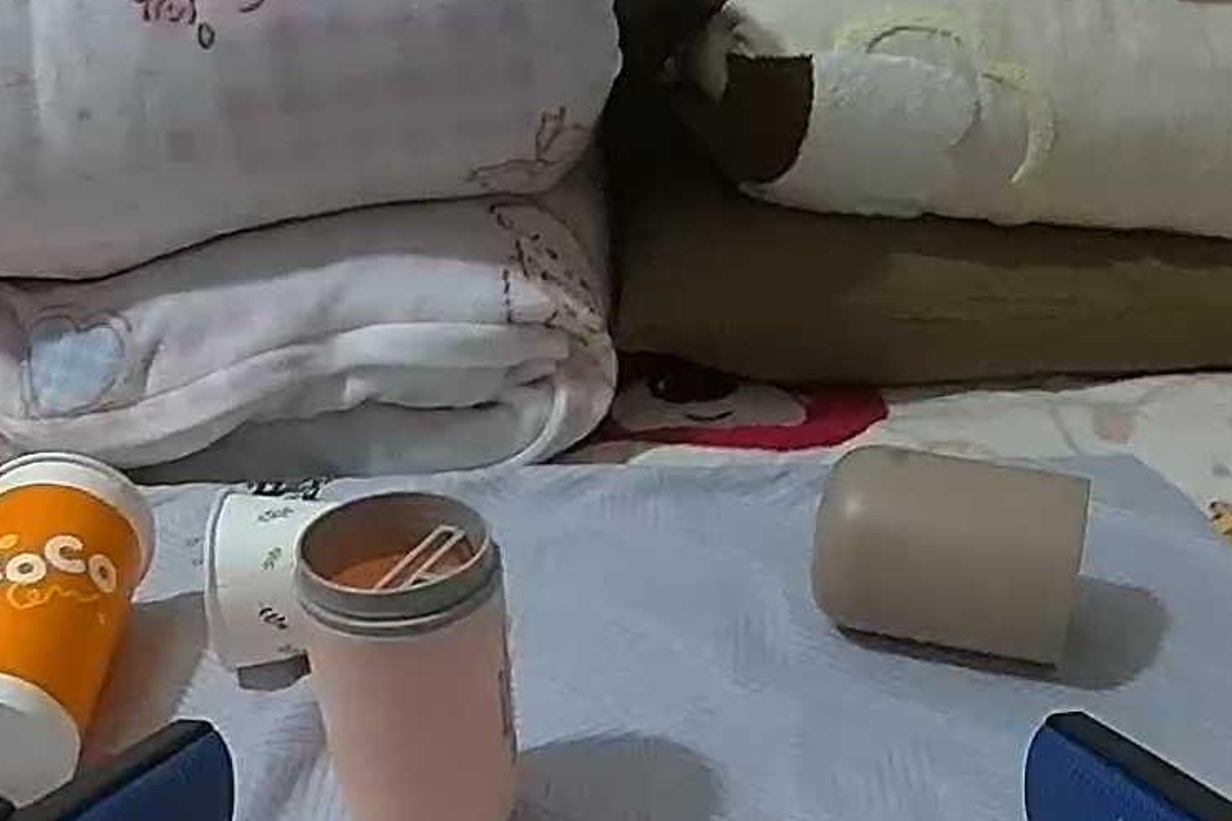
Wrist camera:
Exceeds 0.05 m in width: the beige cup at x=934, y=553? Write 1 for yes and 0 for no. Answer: 1
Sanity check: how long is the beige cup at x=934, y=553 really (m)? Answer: About 0.11 m.
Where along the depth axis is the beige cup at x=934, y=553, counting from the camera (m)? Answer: About 0.47 m.
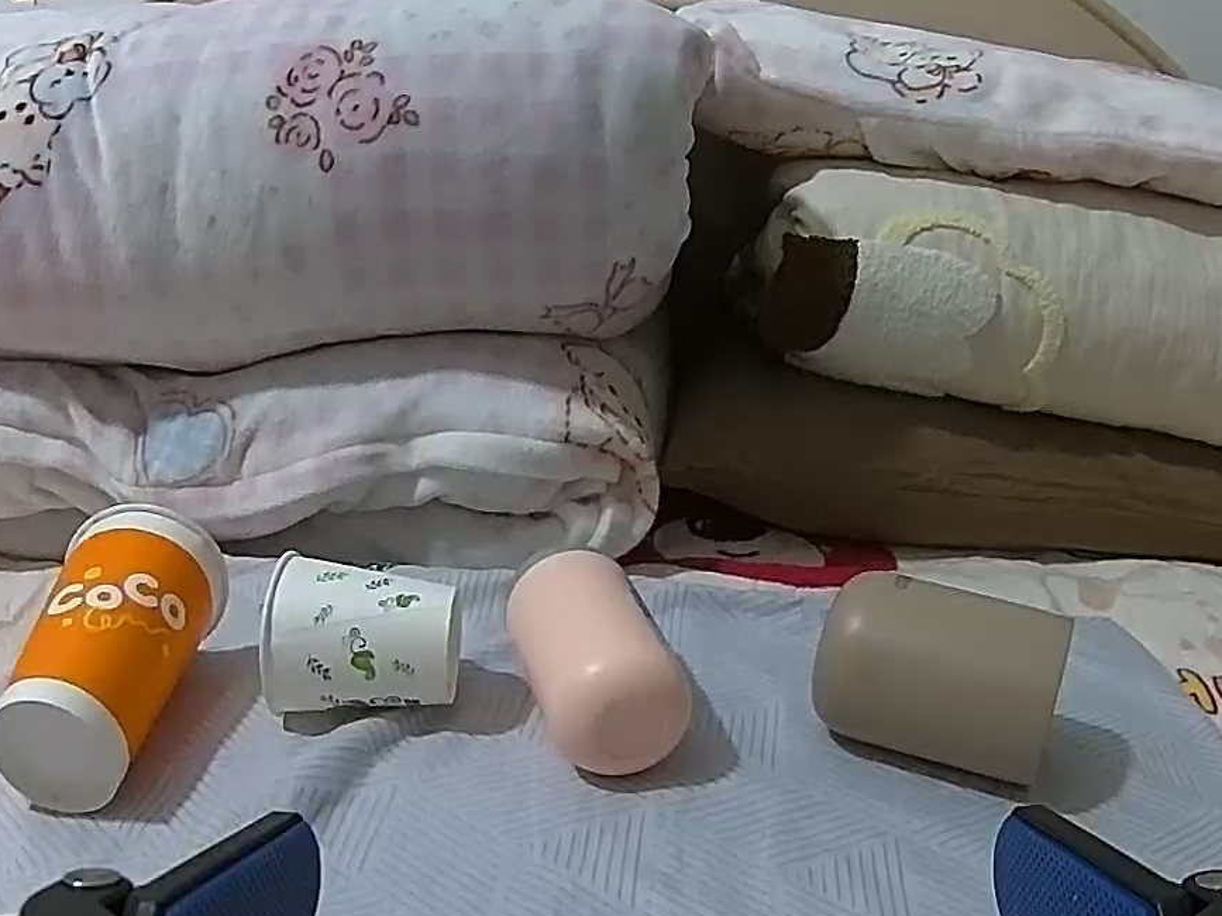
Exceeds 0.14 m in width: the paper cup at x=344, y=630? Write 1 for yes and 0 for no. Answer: 0
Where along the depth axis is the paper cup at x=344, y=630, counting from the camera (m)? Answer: About 0.43 m.
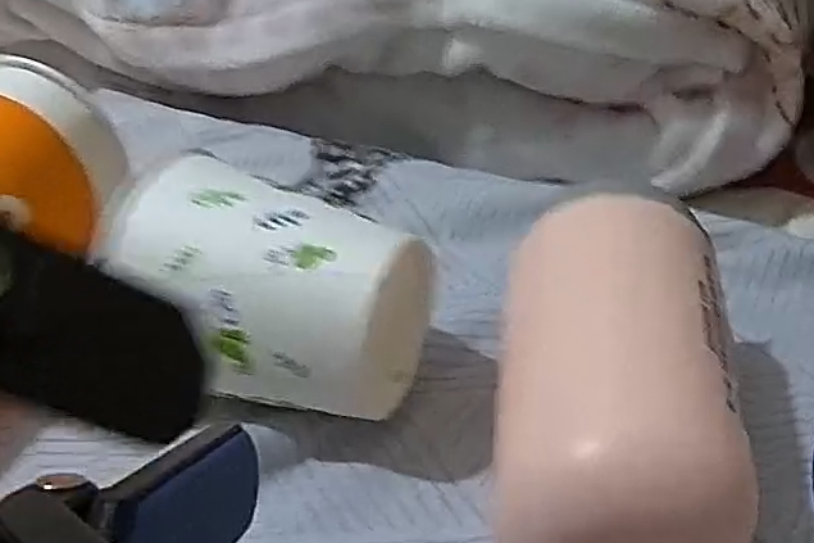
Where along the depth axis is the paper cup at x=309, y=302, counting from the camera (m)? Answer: About 0.24 m.
